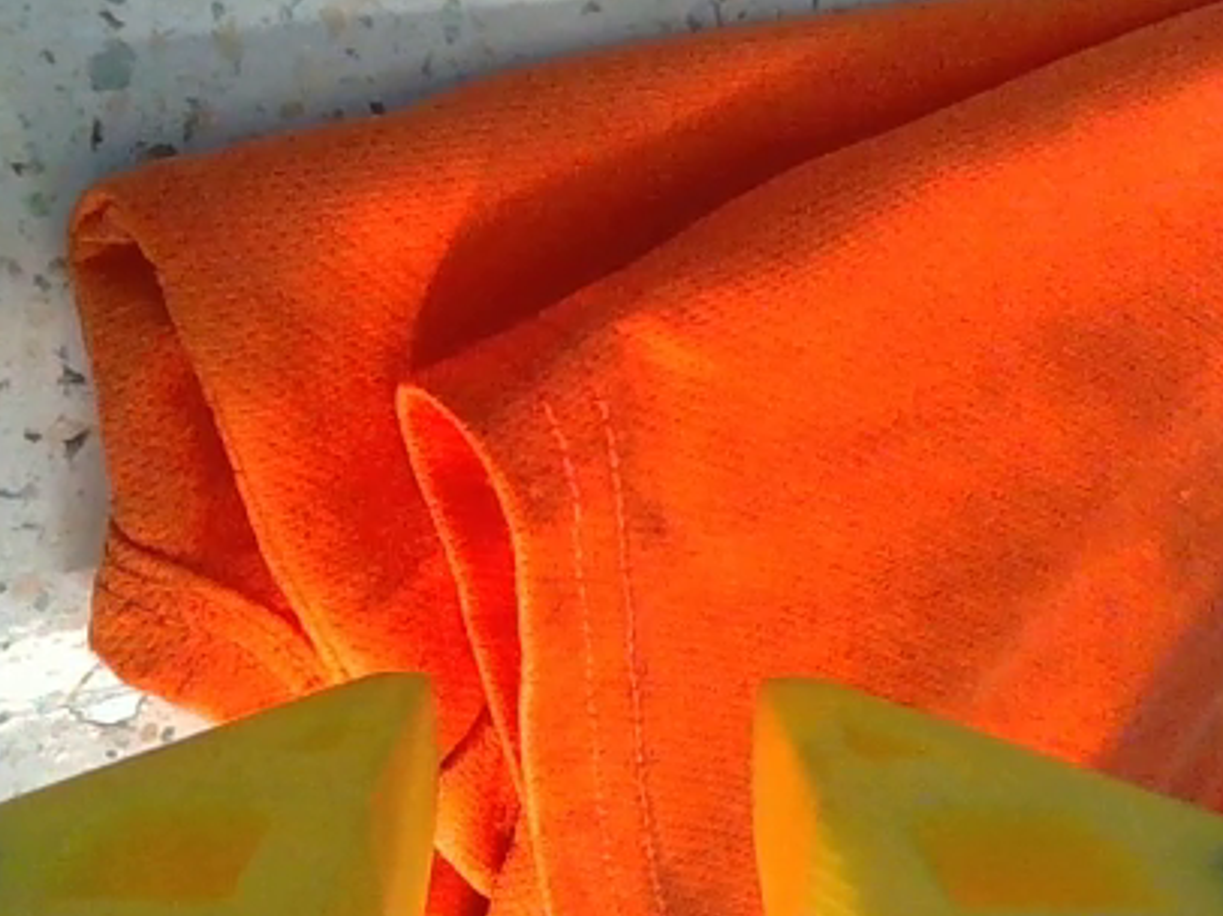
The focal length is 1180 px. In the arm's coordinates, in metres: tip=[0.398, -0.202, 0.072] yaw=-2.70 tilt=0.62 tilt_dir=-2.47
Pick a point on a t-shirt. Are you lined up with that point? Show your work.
T-shirt: pixel (968, 345)
Spot straight below the gripper: (371, 523)
Offset right in the image ≈ 0.086 m
Offset up in the image ≈ 0.005 m
Image right, in the arm's axes = (cos(yaw), sin(yaw)) = (cos(-2.70), sin(-2.70)) = (-0.904, -0.427)
Image up, in the arm's axes = (-sin(yaw), cos(yaw)) = (0.427, -0.904)
Move = offset right × image right + offset up × image up = 0.086 × (-0.904, -0.427) + 0.005 × (0.427, -0.904) = (-0.076, -0.041) m
Goal = tip + move = (0.398, -0.202) + (-0.076, -0.041) = (0.322, -0.243) m
Distance to move = √((-0.076)² + (-0.041)²) = 0.086 m
Lined up (within 0.02 m)? 0.086 ≥ 0.02, so no
